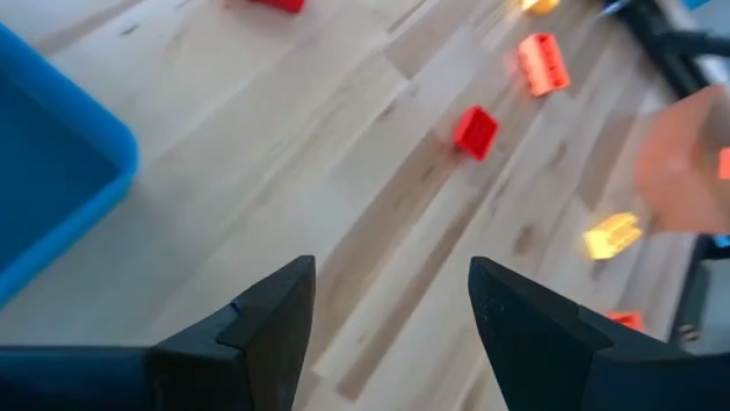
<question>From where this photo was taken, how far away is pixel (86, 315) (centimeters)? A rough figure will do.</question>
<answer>Approximately 22 centimeters.</answer>
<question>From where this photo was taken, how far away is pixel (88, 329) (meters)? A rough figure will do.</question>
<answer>Approximately 0.22 meters.</answer>
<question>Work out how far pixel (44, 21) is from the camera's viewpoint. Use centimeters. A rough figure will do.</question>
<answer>Approximately 24 centimeters.</answer>
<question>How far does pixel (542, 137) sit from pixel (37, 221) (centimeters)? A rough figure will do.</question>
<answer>Approximately 46 centimeters.</answer>
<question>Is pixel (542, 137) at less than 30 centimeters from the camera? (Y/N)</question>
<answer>N.</answer>
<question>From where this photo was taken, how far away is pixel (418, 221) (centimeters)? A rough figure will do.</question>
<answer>Approximately 34 centimeters.</answer>
